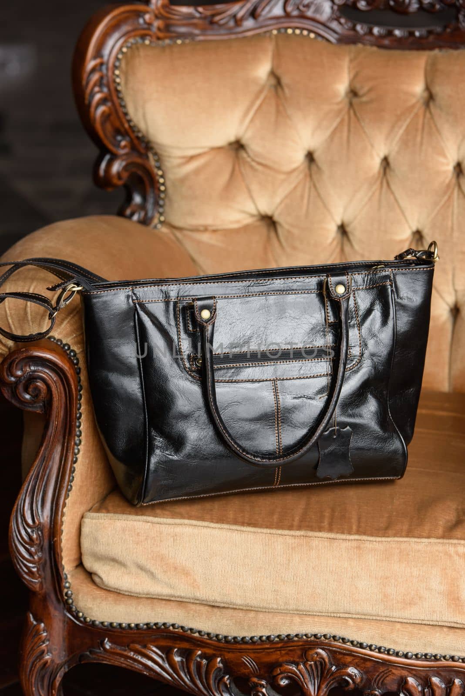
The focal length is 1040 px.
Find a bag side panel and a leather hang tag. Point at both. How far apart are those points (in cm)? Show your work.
Bag side panel: at (116, 386), depth ≈ 114.1 cm
Leather hang tag: at (335, 453), depth ≈ 118.0 cm
Gap in the image plane ≈ 25.5 cm
Depth gap = 118.0 − 114.1 = 3.9 cm
Distance = √(gap in the image plane² + depth gap²) = √(25.5² + 3.9²) = 25.8 cm
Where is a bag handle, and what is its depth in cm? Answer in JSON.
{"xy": [333, 396], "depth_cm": 115.4}
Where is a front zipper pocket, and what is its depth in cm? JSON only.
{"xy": [266, 356], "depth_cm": 115.3}
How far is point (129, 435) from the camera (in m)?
1.153
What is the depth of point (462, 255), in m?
1.474
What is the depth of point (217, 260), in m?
1.554
